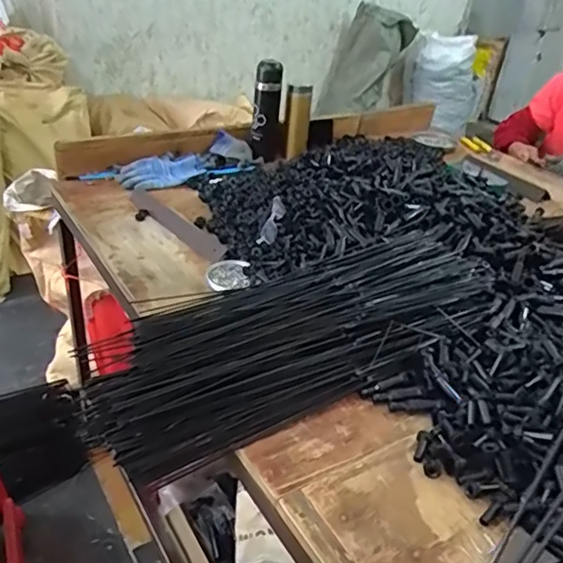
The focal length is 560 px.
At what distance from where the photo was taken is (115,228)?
3.335 ft

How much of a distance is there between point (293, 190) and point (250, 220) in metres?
0.13

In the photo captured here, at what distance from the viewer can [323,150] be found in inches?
52.57

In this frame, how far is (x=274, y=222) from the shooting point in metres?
1.01

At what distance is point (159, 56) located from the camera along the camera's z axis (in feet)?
8.39

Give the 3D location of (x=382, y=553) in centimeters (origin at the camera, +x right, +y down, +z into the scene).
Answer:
(9.6, 25.8, 53.6)

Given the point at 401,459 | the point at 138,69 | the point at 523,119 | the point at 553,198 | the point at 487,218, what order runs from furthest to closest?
the point at 138,69, the point at 523,119, the point at 553,198, the point at 487,218, the point at 401,459

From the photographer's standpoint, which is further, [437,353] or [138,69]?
[138,69]

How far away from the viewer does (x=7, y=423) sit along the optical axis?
141.4 cm

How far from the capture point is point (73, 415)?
57.36 inches

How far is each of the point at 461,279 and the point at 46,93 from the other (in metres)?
1.71

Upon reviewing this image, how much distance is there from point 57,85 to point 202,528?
170.9 centimetres

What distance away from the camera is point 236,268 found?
3.024 ft

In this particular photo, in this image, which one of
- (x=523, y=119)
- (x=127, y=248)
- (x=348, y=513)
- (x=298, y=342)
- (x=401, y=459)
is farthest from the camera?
(x=523, y=119)

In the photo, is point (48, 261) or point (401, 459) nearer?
point (401, 459)

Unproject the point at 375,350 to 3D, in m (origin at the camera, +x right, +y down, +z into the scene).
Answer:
(0.119, 0.089, 0.724)

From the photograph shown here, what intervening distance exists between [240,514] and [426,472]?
0.52 meters

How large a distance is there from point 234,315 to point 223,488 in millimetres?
605

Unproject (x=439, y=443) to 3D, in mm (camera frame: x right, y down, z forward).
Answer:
(177, 182, 639)

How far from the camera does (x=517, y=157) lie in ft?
5.02

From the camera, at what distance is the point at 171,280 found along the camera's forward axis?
3.043ft

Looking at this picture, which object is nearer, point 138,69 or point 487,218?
point 487,218

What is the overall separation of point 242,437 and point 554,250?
679 mm
